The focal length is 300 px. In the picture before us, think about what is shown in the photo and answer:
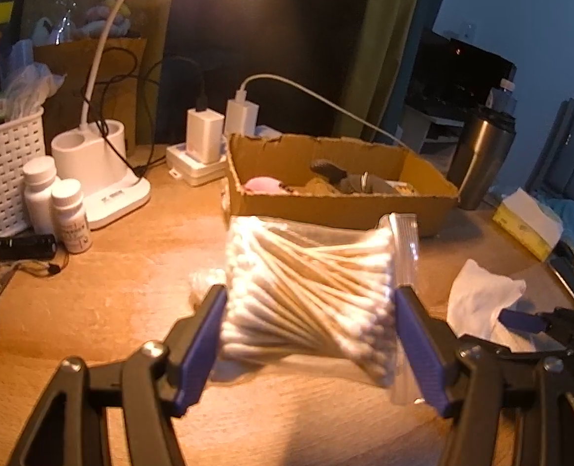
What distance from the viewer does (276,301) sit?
11.1cm

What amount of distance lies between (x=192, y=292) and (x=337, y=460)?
156mm

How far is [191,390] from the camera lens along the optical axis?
0.246 ft

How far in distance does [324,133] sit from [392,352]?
3.420 feet

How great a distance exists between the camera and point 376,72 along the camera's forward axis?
33.31 inches

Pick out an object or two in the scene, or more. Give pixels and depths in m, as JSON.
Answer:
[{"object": "counter", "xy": [90, 305], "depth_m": 0.199}]

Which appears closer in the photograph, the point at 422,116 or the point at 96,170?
the point at 96,170

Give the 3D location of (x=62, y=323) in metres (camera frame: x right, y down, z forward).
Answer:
(-0.174, 0.072, 0.178)

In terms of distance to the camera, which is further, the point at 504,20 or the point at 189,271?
the point at 504,20

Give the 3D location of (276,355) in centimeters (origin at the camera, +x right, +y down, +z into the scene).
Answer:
(-0.4, 4.5, 10.5)

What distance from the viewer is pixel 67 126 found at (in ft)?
0.961

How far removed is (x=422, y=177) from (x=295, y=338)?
0.353m

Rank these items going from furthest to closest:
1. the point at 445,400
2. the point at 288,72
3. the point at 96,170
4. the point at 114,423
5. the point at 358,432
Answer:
the point at 288,72 → the point at 96,170 → the point at 358,432 → the point at 114,423 → the point at 445,400

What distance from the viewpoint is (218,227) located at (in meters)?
0.307

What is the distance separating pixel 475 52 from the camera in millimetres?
1303

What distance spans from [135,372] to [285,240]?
7.7cm

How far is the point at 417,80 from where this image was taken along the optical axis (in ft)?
4.557

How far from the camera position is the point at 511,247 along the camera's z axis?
0.374 meters
